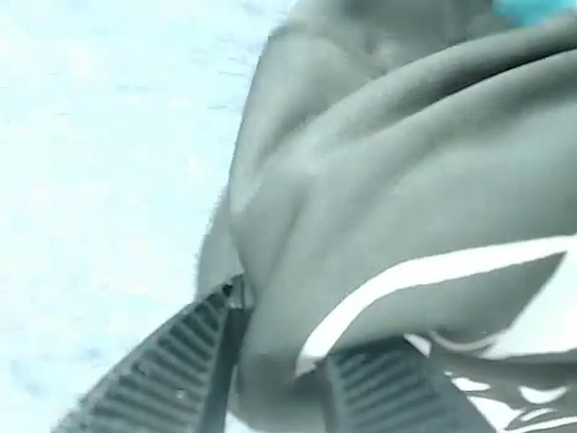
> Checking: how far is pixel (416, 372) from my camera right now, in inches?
4 inches.
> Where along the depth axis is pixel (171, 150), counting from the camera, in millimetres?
Around 245 millimetres.
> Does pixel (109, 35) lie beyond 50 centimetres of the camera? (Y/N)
N.
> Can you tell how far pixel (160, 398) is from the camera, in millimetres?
Around 92 millimetres.
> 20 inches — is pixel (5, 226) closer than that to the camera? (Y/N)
Y.
